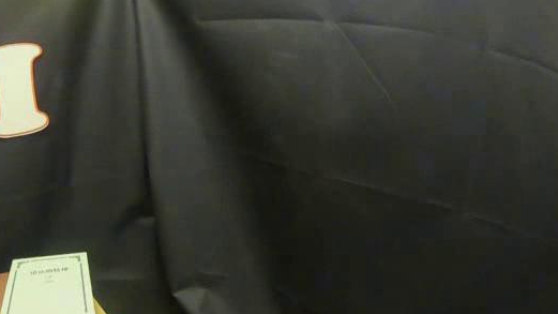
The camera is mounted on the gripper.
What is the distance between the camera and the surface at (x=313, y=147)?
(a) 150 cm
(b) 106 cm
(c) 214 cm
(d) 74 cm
d

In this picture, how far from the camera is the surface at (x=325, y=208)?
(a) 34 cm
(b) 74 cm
b

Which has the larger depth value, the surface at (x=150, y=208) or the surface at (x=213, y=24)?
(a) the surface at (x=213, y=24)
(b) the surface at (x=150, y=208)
b

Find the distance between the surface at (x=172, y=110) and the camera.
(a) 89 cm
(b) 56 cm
a

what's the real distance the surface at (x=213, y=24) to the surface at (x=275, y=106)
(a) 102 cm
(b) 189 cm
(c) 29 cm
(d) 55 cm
c

